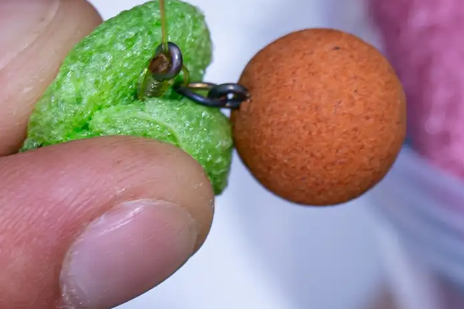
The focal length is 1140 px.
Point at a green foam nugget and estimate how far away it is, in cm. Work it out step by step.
Position in the image: (117, 83)
Edge pixels: (53, 81), (220, 111)
Size in pixels = sqrt((220 - 53)**2 + (111 - 81)**2) = 170 px
Real size ~ 1.5 cm
Depth = focal length * real size / size in pixels = 1140 * 1.5 / 170 = 10.1 cm
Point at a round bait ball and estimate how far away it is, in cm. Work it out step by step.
Position in the image: (320, 116)
Edge pixels: (302, 204), (337, 32)
Size in pixels = sqrt((337 - 302)**2 + (204 - 32)**2) = 176 px
Real size ~ 1.5 cm
Depth = focal length * real size / size in pixels = 1140 * 1.5 / 176 = 9.7 cm
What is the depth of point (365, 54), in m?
0.099
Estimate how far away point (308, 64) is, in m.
0.098
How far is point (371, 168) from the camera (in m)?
0.099
